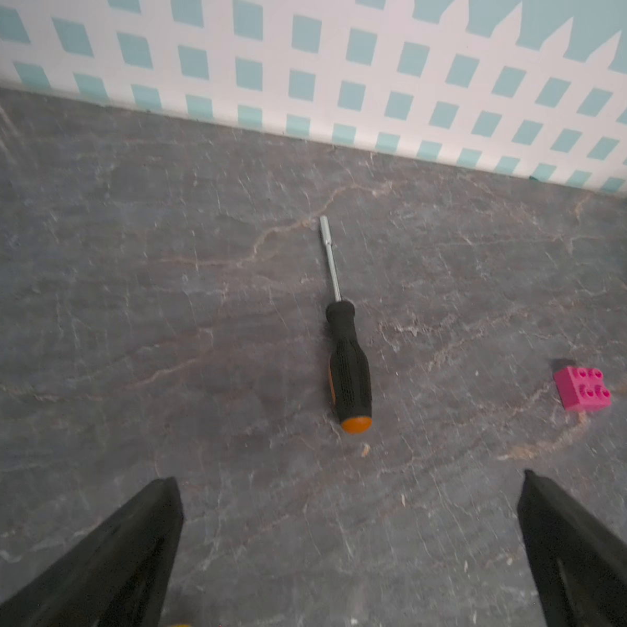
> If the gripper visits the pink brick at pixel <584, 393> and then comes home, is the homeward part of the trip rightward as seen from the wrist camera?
no
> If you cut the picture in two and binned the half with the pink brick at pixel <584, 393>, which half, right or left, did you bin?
right
